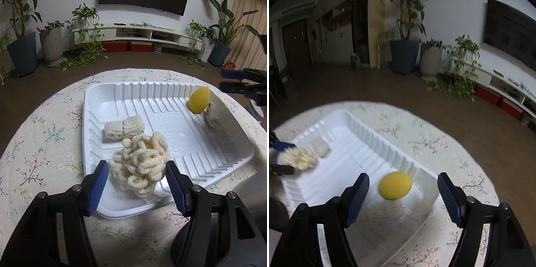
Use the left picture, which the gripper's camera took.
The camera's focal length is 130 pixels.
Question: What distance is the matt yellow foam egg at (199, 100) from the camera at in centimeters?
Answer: The camera is 21.6 cm from the matt yellow foam egg at (199, 100).

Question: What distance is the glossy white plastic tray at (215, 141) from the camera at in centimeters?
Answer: The camera is 19.8 cm from the glossy white plastic tray at (215, 141).

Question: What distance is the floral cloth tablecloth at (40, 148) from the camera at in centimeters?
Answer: The camera is 15.5 cm from the floral cloth tablecloth at (40, 148).

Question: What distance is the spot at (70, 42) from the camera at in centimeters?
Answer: The camera is 117.4 cm from the spot at (70, 42).

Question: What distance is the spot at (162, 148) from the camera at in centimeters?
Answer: The camera is 13.2 cm from the spot at (162, 148).

